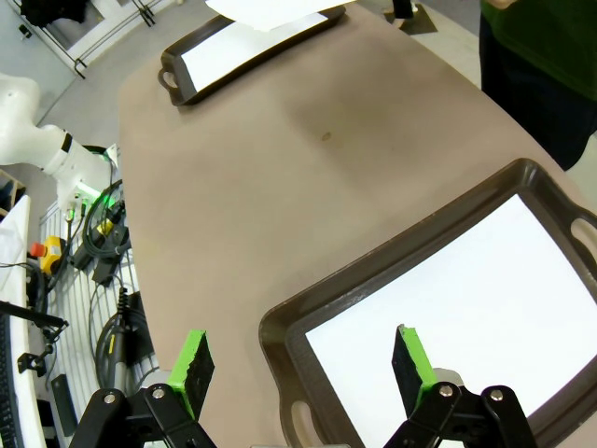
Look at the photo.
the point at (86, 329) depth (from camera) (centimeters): 66
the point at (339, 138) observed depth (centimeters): 46
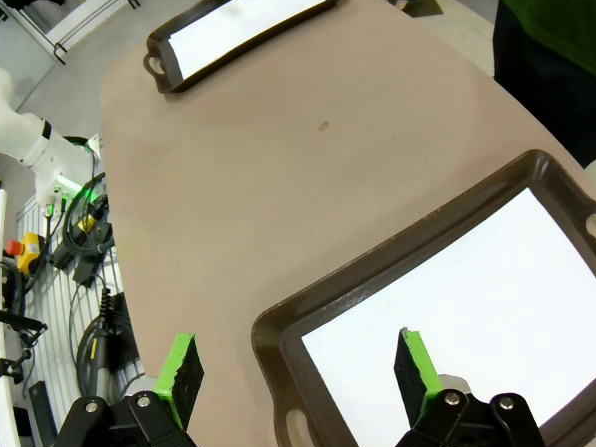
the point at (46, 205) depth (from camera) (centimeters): 75
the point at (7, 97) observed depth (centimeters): 56
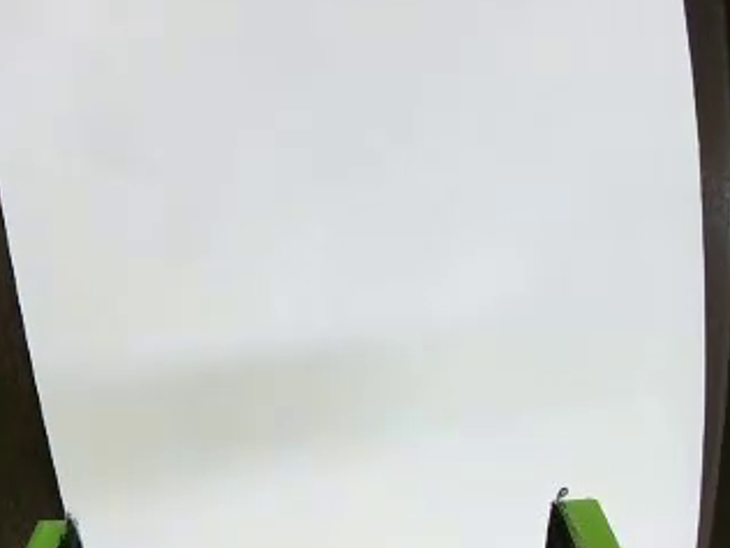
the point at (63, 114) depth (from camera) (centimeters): 19
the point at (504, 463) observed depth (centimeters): 25
